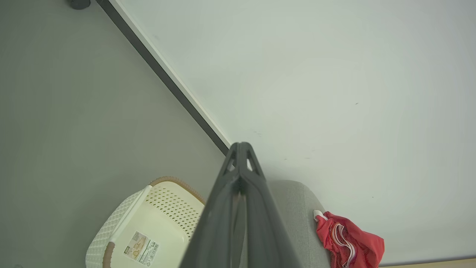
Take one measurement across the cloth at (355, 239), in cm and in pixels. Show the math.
Actual span ≈ 19.3 cm
Edge pixels: (319, 239), (382, 239)
Apparent span = 382 − 319 = 63 px
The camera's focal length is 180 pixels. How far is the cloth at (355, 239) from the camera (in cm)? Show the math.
Depth = focal length × actual span ÷ apparent span = 180 × 19.3 ÷ 63 = 55.1 cm
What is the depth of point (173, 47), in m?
0.604
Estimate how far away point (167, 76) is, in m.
0.675
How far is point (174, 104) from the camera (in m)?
0.721
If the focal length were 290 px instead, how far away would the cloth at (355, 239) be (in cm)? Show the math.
Depth = focal length × actual span ÷ apparent span = 290 × 19.3 ÷ 63 = 88.8 cm
